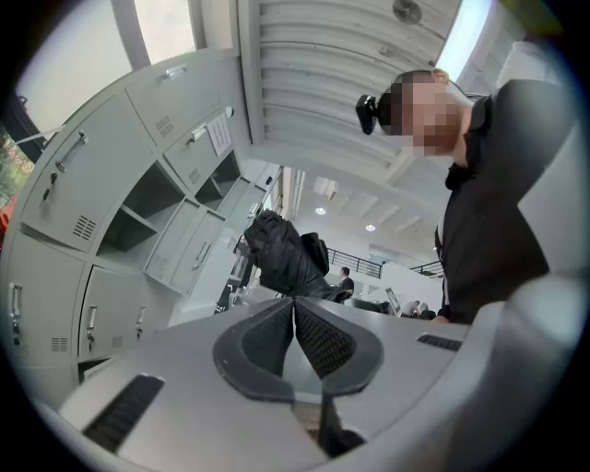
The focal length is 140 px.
Prompt: closer to camera: pixel 371,238 or pixel 335,139?
Response: Pixel 335,139

Prompt: Tell me how far into the scene pixel 273,135 sits, measured from the camera. Give it in m. Roughly is fine.
Response: Around 1.7 m

Prompt: Depth reading at pixel 381,156 in m? Roughly is fine.
Response: Around 1.5 m

Prompt: What's the depth of pixel 371,172 in this frame in m? Roughly is fine.
Response: Around 1.6 m

Prompt: Along the viewing direction, how far away is pixel 385,302 in m? Roughly is fine.
Response: Around 0.2 m

Prompt: how far is pixel 371,238 from pixel 230,317 in real life
Give it in m. Roughly is fine.
Response: Around 6.7 m

Prompt: What distance is there between pixel 335,139 and pixel 381,156 in m? Roughly is fine.
Response: Around 0.6 m

